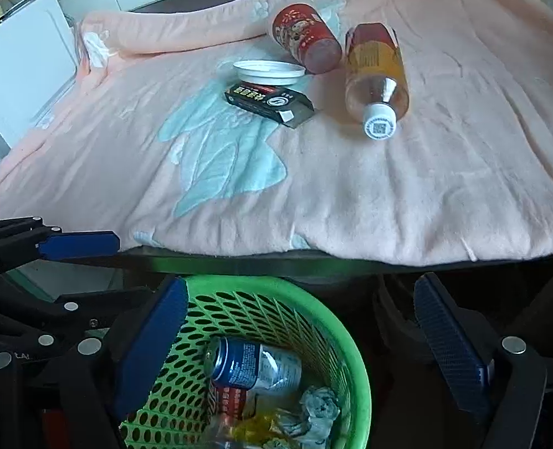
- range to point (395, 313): 615 mm.
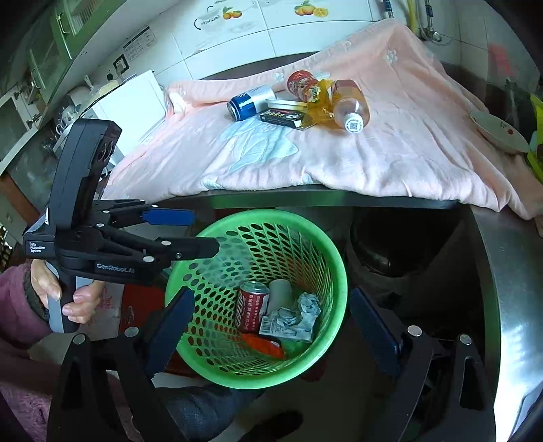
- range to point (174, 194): 319 mm.
